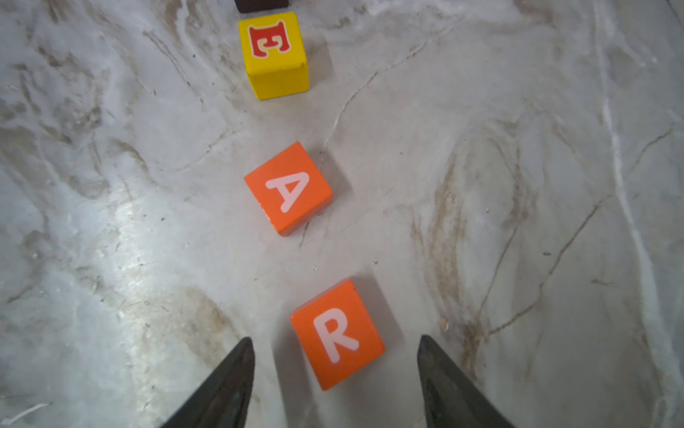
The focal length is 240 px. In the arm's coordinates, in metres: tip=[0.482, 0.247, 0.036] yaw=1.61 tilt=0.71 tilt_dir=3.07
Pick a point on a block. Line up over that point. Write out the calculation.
Block: at (289, 187)
Going straight down, the gripper lands at: (338, 348)
Offset right in the image ≈ -0.022 m
Offset up in the image ≈ 0.061 m
Image right, in the arm's axes = (cos(yaw), sin(yaw)) = (cos(1.61), sin(1.61)) = (-0.039, 0.999)
Image up, in the arm's axes = (-sin(yaw), cos(yaw)) = (-0.999, -0.039)
Move = offset right · image right + offset up · image up = -0.022 · (-0.039, 0.999) + 0.061 · (-0.999, -0.039) = (-0.060, -0.024) m
New position = tip + move = (0.482, 0.247) + (-0.060, -0.024) = (0.422, 0.223) m
Length of the move = √((-0.060)² + (-0.024)²) = 0.065 m
Lined up to begin with (within 0.02 m)? 0.065 ≥ 0.02, so no
